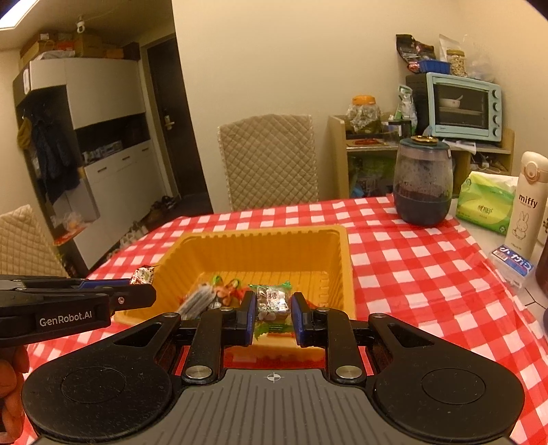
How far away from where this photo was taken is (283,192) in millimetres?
1179

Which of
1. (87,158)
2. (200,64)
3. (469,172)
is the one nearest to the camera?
(469,172)

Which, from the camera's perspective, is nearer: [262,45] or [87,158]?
[262,45]

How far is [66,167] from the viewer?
1.58 metres

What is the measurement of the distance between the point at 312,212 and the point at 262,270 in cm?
22.4

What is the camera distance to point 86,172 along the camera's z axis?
5.772 feet

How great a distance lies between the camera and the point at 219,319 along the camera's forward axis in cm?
8.6

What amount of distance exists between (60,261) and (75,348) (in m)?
2.04

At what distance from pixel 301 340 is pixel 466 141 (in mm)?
1264

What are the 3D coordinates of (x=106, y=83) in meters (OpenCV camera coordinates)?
(-1.716, -1.567, 1.851)

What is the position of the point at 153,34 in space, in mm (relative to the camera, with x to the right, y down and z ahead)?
(-1427, -2399, 2059)

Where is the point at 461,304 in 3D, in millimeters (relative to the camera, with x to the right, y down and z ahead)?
(250, 90, 264)

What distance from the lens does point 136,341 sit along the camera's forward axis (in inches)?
2.86

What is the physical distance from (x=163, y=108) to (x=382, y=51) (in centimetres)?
267.4

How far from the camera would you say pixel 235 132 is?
107.8 cm

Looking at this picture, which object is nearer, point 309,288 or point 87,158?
point 309,288

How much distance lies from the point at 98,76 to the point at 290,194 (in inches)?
92.73

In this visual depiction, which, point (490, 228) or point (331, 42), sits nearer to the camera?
point (490, 228)

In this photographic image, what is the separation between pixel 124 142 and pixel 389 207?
2919mm

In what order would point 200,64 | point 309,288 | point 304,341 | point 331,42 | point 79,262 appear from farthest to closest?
point 79,262, point 200,64, point 331,42, point 309,288, point 304,341

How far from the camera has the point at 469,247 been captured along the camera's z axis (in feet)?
1.16

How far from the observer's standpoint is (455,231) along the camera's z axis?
0.41 metres

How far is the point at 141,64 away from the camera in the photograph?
228.8 centimetres
